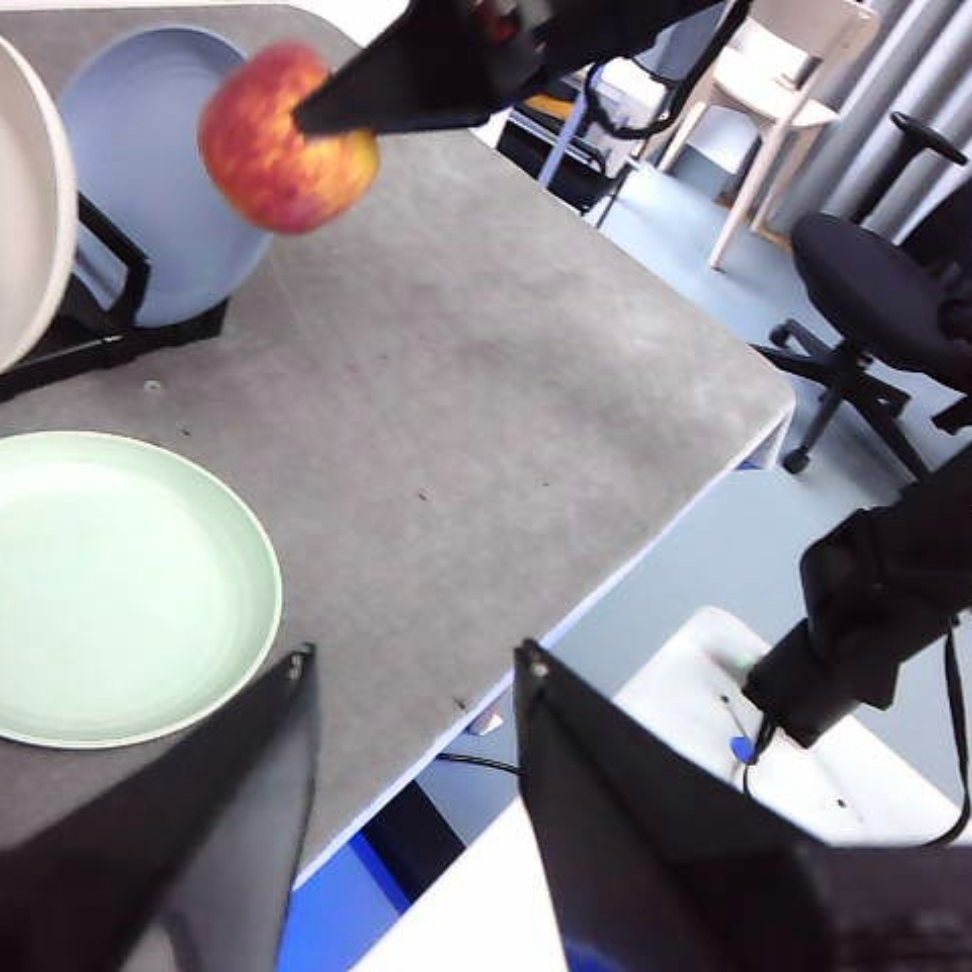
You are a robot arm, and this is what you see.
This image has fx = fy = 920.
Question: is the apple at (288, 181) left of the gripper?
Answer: Yes.

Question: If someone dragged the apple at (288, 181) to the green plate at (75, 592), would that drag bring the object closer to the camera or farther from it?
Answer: farther

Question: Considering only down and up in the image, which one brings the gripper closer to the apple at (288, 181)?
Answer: up

